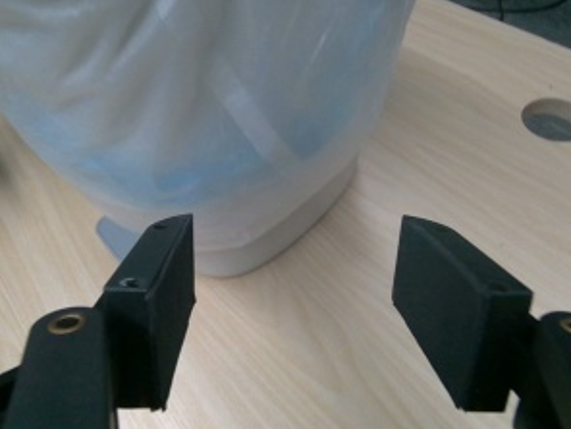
depth to the spot at pixel x=49, y=331 - 6.1 centimeters
line length the spot at pixel x=529, y=128 to the spot at pixel x=147, y=20 - 33.0 centimeters
distance between the spot at pixel x=382, y=370 and the spot at pixel x=517, y=205 - 15.7 centimeters
nearer to lens (the spot at pixel x=517, y=205 / the spot at pixel x=421, y=298) - The spot at pixel x=421, y=298
